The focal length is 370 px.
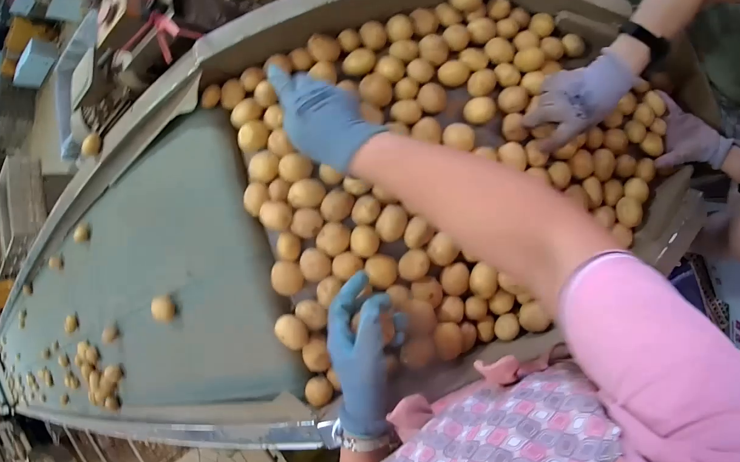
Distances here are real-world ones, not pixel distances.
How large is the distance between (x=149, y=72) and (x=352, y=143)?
409 millimetres

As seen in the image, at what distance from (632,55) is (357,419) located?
549mm

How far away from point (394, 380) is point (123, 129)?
1.964 ft

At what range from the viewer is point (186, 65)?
46.5 centimetres

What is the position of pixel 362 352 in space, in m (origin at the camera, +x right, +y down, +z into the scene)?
(-0.010, 0.128, 0.381)

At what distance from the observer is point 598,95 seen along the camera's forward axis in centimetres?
37.4

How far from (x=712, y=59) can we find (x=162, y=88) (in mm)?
1000

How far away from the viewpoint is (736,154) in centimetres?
36.4

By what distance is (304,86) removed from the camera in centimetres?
42.2

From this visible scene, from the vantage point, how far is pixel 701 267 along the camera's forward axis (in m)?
0.826

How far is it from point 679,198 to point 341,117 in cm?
50.2

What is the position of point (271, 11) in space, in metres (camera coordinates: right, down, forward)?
(-0.144, -0.293, 0.428)

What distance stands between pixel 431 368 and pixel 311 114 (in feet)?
1.159

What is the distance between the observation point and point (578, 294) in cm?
22.3

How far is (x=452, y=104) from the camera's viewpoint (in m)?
0.522

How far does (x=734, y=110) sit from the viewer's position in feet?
1.476

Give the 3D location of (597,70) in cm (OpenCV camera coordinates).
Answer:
(27.5, -20.8, 37.0)

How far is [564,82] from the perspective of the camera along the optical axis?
39.8 centimetres
